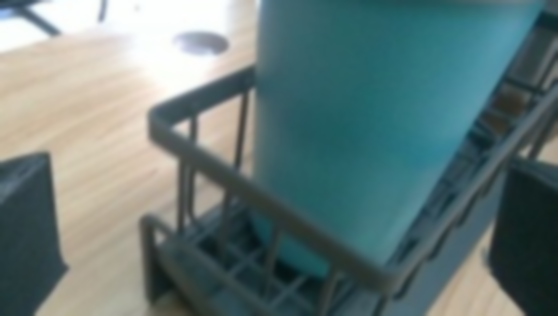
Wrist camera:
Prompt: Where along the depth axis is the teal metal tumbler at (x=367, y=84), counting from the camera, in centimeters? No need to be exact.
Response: It's roughly 13 centimeters from the lens.

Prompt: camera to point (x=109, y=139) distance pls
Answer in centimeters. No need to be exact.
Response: 31 centimeters, roughly.

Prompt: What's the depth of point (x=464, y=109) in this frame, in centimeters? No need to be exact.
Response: Roughly 14 centimeters from the viewpoint.

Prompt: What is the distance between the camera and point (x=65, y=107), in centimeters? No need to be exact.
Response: Looks like 33 centimeters.

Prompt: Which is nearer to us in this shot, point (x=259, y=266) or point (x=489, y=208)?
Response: Point (x=259, y=266) is nearer the lens.

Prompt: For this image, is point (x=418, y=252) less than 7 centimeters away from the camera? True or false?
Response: False.

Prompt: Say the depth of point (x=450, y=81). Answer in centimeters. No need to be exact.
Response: The depth is 13 centimeters.

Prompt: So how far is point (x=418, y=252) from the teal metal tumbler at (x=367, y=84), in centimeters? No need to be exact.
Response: Roughly 4 centimeters in a straight line.

